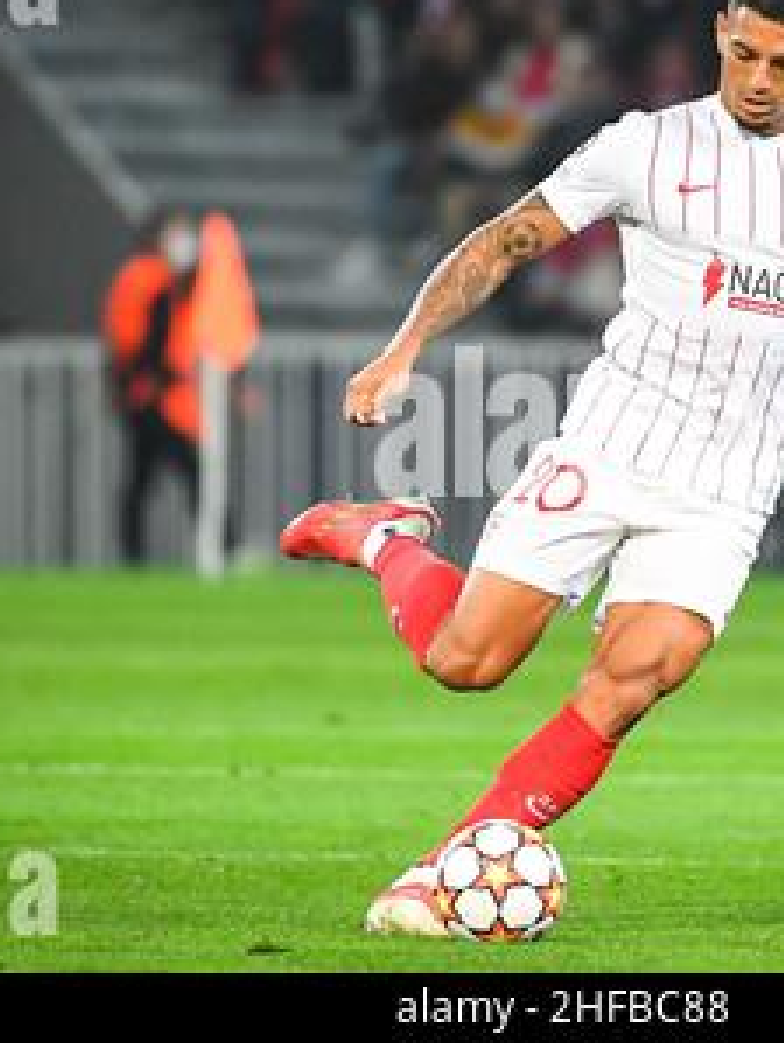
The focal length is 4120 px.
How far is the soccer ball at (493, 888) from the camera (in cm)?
995.3
